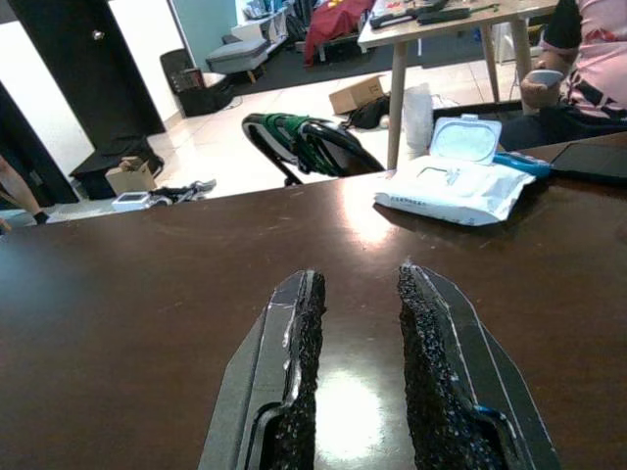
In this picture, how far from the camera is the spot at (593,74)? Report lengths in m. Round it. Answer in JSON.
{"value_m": 0.86}
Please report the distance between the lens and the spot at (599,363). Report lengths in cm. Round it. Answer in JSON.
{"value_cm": 28}
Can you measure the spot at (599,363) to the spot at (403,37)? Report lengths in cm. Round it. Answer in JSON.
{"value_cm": 115}
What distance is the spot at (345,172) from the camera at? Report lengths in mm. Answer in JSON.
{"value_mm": 781}
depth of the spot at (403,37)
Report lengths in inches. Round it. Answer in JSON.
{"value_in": 47}
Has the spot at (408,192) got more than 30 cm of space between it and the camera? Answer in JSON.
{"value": true}
